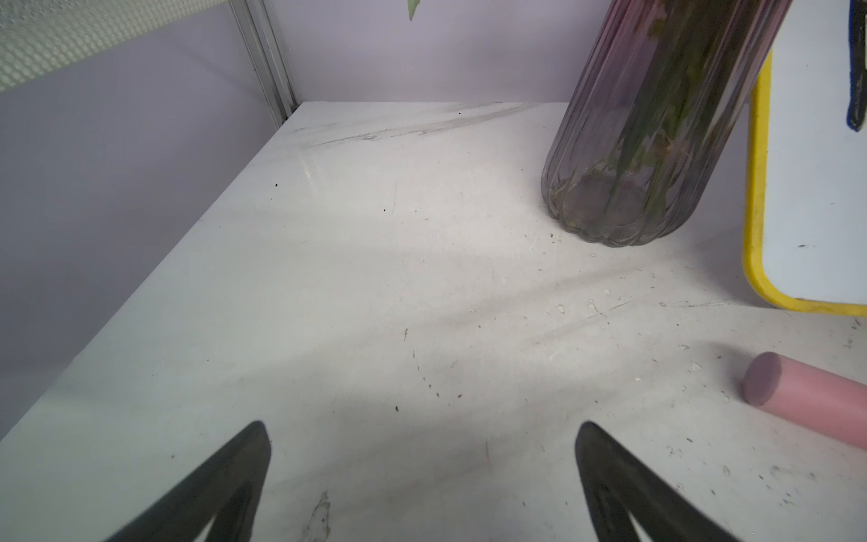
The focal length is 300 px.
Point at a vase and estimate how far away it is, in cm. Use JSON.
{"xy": [632, 188], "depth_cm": 19.6}
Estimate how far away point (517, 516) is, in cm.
12.9
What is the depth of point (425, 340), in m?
0.18
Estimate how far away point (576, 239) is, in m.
0.23
